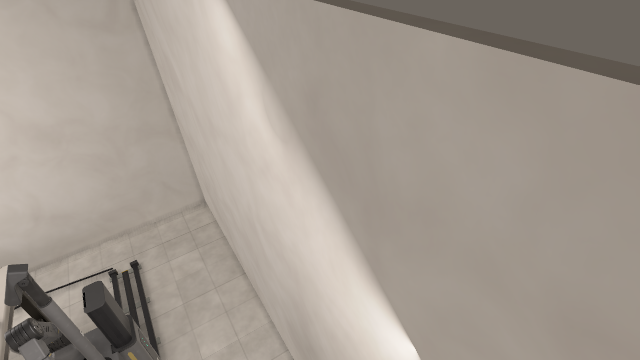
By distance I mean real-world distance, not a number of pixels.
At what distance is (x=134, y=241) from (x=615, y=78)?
435.3 cm

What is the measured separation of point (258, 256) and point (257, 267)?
0.275m

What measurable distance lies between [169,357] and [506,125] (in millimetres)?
3180

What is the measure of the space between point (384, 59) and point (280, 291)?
1826 mm

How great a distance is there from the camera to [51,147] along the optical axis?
3263 mm

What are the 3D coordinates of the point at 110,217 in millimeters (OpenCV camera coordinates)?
(-2230, 399, 3866)

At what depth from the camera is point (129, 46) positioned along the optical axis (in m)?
3.197

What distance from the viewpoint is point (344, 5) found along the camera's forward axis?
1.959 ft

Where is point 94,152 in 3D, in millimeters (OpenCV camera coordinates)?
(-2155, -263, 3470)

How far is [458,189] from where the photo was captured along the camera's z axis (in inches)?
20.07

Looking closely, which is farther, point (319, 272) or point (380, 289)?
point (319, 272)

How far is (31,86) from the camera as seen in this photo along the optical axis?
2.976m

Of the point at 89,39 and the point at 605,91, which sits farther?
the point at 89,39

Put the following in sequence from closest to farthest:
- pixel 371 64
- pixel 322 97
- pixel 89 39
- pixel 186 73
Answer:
pixel 371 64, pixel 322 97, pixel 186 73, pixel 89 39

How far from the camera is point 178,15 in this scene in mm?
1710

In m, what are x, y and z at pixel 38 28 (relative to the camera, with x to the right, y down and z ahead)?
(-2.189, -1.178, 2.823)

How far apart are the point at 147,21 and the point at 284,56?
2.479 metres

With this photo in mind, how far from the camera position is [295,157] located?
104.3 centimetres

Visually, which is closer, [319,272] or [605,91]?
[605,91]

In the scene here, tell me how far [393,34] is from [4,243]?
434.7 cm

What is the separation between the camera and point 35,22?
2797 millimetres

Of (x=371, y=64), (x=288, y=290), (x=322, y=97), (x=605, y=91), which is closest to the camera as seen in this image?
(x=605, y=91)

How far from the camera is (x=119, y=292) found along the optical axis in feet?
11.096
